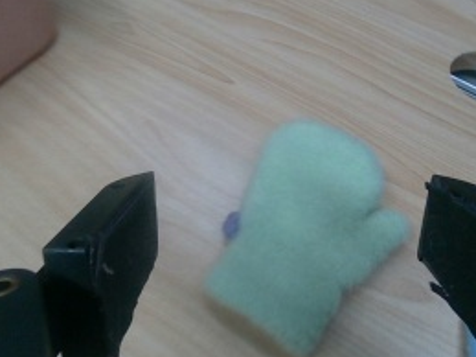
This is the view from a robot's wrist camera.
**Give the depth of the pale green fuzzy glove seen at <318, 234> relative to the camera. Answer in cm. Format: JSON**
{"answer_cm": 19.4}

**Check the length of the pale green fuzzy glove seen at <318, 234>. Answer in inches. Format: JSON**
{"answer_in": 4.2}

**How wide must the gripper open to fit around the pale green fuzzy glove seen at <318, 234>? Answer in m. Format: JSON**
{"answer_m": 0.071}

